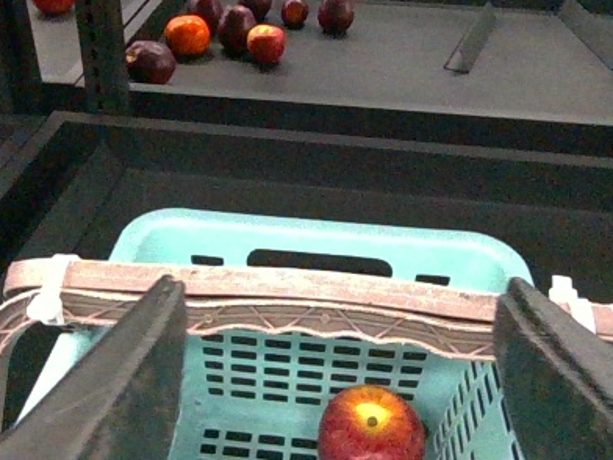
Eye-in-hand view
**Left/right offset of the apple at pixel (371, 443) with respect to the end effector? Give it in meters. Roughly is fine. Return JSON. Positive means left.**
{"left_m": -0.06}

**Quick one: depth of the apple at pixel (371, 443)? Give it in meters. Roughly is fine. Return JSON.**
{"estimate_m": 0.44}

